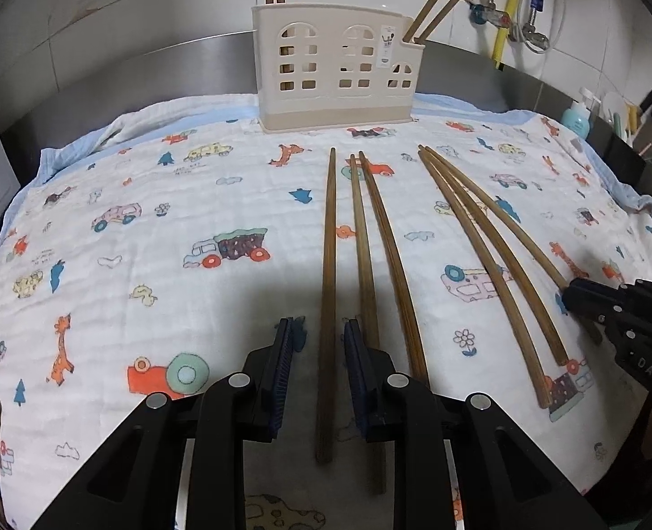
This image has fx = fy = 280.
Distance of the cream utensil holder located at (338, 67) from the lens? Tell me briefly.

Somewhere near 0.228 m.

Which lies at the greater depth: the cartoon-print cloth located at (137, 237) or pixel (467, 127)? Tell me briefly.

The farther one is pixel (467, 127).

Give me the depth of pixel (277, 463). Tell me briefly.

Around 0.089 m.

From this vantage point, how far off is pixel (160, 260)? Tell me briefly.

I'd say 0.152 m.

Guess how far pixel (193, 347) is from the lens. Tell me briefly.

About 0.119 m from the camera.

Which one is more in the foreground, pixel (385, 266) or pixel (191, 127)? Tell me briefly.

Pixel (385, 266) is closer to the camera.

